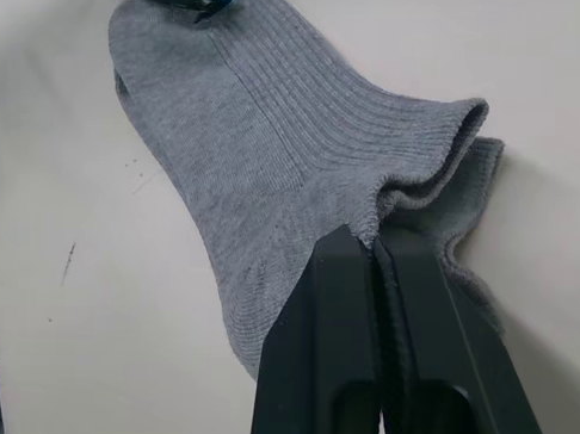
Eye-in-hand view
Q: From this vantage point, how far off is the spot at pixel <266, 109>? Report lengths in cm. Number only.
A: 17.8
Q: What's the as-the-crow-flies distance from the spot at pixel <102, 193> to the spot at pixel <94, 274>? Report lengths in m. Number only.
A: 0.042
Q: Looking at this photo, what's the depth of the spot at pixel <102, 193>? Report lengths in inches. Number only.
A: 8.8
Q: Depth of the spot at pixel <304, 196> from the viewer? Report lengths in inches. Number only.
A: 5.5
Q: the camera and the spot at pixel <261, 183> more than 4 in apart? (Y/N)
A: Y
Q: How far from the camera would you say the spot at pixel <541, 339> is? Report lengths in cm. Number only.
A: 11.6
